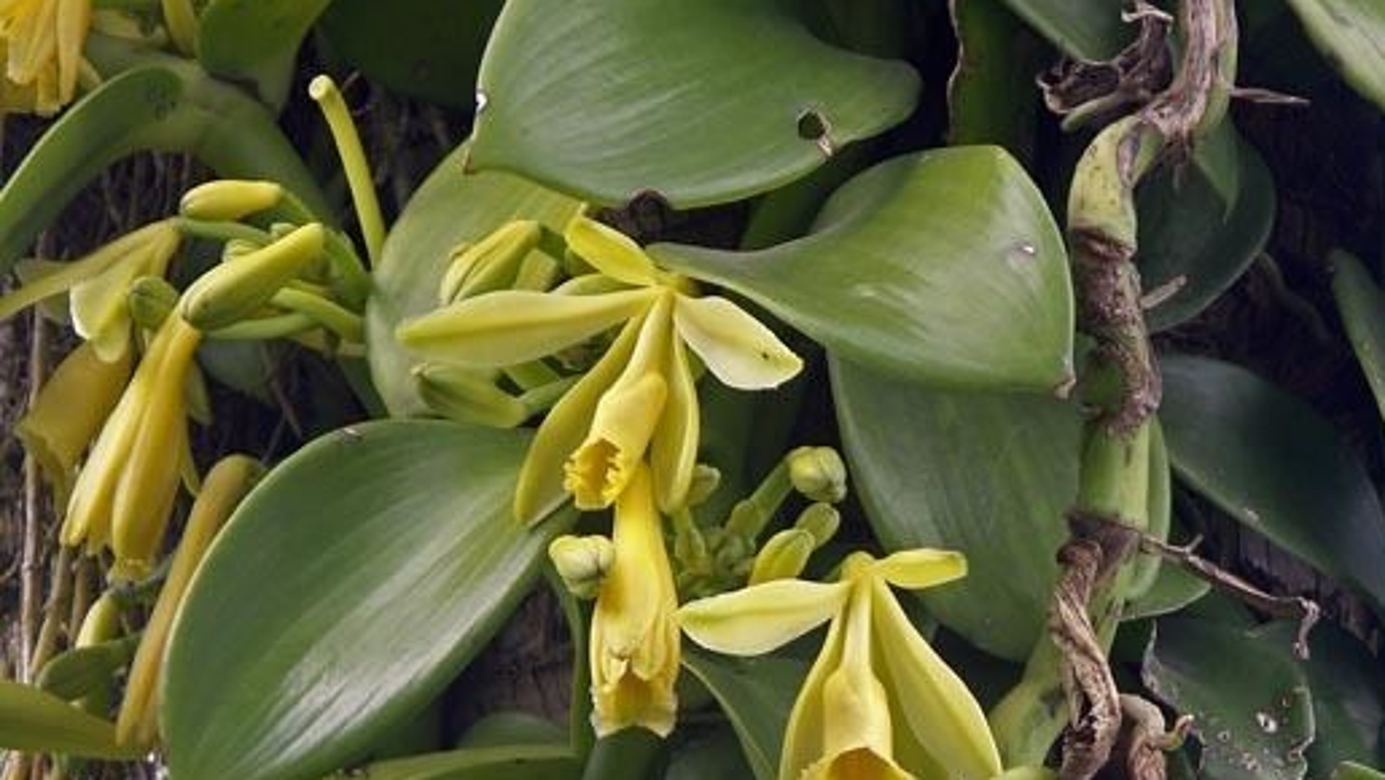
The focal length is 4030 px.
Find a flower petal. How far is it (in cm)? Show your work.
Location: (517, 324)
Edge pixels: (399, 340), (644, 305)
Size in the image = √((644 − 399)² + (340 − 305)²) = 247 px
Physical size ≈ 5.3 cm
Depth = focal length × physical size / size in the image = 4030 × 5.3 / 247 = 86.5 cm
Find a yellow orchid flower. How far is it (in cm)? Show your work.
Location: (619, 383)
Edge pixels: (399, 334), (797, 372)
Size in the image = √((797 − 399)² + (372 − 334)²) = 400 px
Physical size ≈ 8.6 cm
Depth = focal length × physical size / size in the image = 4030 × 8.6 / 400 = 86.6 cm
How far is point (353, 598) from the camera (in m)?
0.897
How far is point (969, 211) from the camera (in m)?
0.866
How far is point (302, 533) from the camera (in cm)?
89.8
